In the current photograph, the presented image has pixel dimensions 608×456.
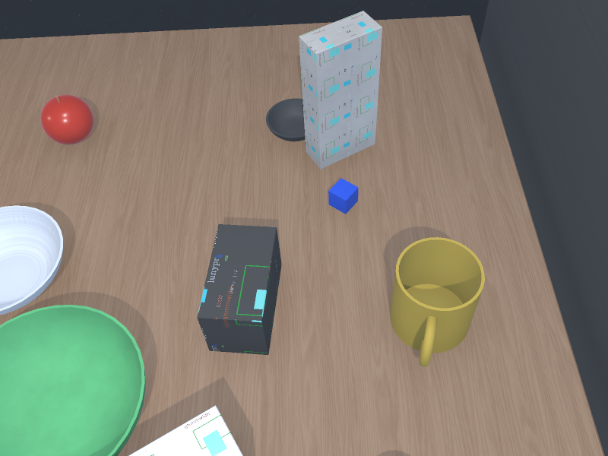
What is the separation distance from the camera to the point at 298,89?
935 millimetres

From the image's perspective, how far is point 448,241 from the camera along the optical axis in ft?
2.12

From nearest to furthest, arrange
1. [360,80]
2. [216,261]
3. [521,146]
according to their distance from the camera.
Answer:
[216,261] → [360,80] → [521,146]

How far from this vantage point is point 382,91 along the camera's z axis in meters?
0.92

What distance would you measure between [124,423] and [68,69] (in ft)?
2.01

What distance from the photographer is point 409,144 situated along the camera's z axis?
0.86 m

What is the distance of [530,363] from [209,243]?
1.283ft

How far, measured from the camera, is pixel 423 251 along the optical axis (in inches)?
26.07

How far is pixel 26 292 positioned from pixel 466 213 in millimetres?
537

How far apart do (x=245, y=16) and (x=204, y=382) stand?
1742 millimetres

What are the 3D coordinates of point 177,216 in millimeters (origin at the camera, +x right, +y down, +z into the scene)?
(-161, -15, 798)

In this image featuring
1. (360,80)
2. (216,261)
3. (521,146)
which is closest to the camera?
(216,261)

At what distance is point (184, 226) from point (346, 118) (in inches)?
9.69

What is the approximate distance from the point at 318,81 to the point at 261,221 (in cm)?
18.8

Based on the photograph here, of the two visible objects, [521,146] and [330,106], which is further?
[521,146]

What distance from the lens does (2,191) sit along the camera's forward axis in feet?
2.75

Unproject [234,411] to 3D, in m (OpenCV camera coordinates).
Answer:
(-0.071, 0.187, 0.638)

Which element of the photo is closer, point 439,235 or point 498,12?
point 439,235

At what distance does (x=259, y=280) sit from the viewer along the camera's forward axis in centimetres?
64.4

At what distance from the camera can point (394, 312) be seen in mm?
665

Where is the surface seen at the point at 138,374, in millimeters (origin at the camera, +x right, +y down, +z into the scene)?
(-166, 147, 627)

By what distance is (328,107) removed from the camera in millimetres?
757
